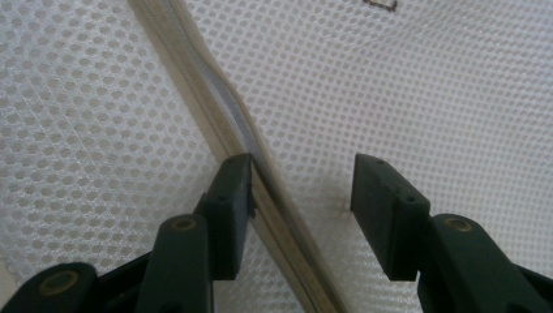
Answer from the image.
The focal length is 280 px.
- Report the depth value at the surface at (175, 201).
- about 0.092 meters
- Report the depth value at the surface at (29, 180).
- about 0.081 meters
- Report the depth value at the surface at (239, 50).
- about 0.094 meters
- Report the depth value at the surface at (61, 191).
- about 0.082 meters
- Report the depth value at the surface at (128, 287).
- about 0.063 meters
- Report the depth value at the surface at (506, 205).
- about 0.158 meters
